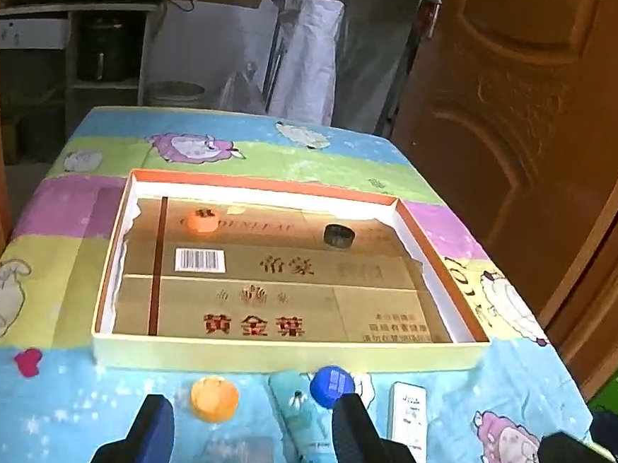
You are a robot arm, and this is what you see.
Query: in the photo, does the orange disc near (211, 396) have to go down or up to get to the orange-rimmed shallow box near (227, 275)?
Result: up
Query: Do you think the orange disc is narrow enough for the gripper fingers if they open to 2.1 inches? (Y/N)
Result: Y
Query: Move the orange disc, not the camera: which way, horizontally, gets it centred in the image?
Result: right
